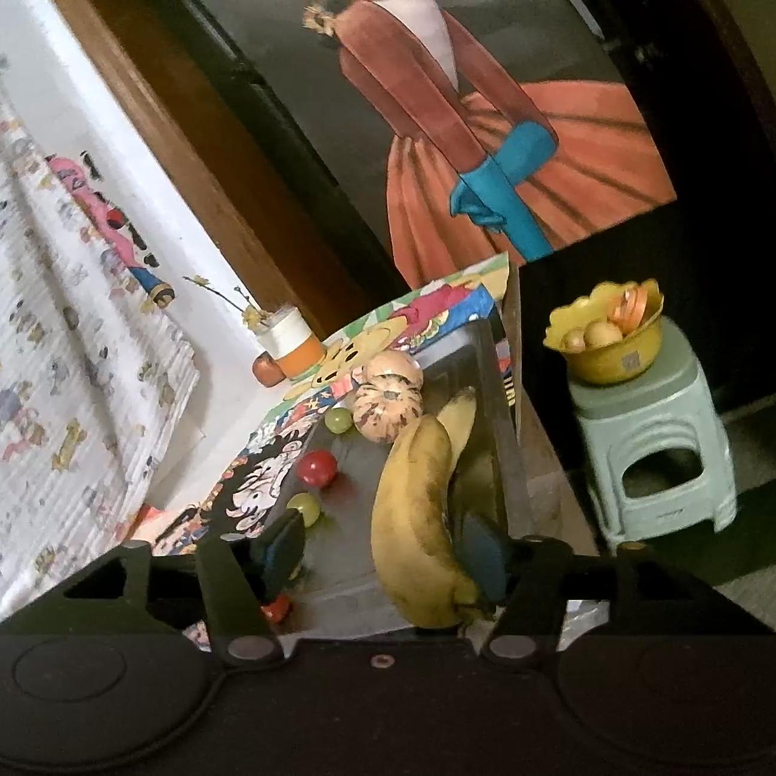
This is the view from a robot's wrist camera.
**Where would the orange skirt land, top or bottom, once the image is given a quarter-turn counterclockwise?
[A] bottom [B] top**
B

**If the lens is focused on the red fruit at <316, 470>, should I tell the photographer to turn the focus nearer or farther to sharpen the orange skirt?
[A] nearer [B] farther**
B

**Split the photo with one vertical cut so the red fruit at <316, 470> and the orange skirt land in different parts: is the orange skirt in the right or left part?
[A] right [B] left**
A

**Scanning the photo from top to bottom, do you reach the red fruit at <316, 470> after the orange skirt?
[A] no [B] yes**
B

